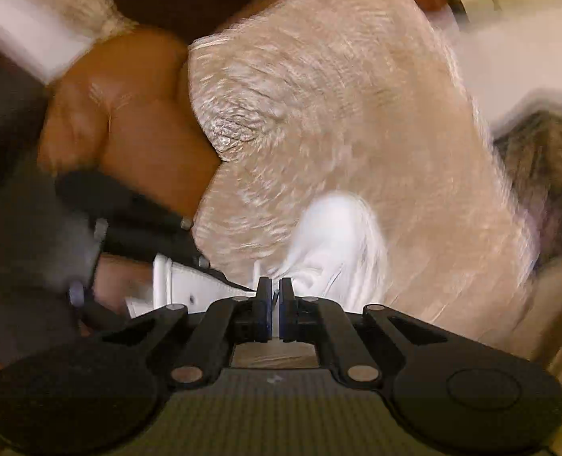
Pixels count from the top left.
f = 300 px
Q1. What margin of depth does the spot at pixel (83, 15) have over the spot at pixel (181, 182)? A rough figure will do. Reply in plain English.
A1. 0.48 m.

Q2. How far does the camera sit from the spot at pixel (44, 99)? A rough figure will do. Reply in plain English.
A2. 0.56 m from the camera.

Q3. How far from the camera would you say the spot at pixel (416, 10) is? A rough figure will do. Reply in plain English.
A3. Somewhere near 0.42 m.

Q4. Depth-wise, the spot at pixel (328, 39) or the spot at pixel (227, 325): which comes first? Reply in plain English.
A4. The spot at pixel (227, 325), I think.

